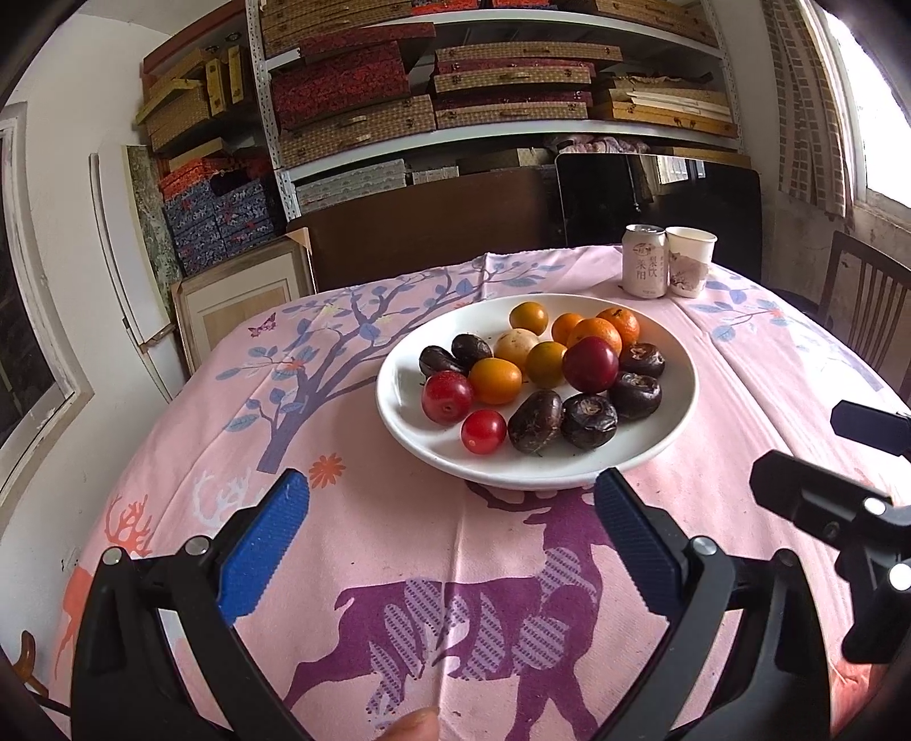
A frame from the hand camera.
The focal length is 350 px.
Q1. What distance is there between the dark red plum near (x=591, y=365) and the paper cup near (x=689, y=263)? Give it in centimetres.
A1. It's about 27.9 centimetres.

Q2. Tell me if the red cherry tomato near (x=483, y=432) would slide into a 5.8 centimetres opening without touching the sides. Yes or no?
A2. Yes

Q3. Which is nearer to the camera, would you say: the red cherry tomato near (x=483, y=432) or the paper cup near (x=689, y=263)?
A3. The red cherry tomato is closer to the camera.

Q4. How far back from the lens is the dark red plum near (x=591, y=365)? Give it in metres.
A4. 0.224 metres from the camera.

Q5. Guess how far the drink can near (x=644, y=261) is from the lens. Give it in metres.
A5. About 0.373 metres.

